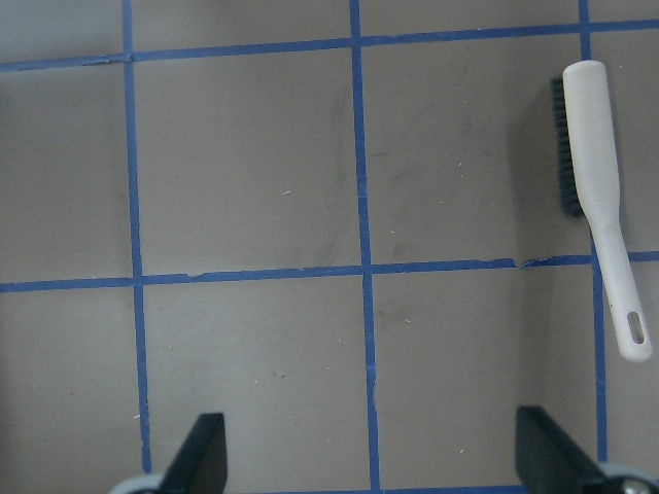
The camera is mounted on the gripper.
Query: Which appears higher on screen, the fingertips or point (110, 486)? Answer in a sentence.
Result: The fingertips are higher in the shot.
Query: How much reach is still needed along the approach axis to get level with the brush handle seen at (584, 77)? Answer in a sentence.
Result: The approach depth from the fingertips to the brush handle seen at (584, 77) is about 29.9 centimeters.
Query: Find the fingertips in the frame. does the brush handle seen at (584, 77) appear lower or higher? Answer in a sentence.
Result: The brush handle seen at (584, 77) is higher in the frame.
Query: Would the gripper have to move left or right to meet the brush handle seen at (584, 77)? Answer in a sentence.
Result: From the hand's current position, the brush handle seen at (584, 77) is to the right.
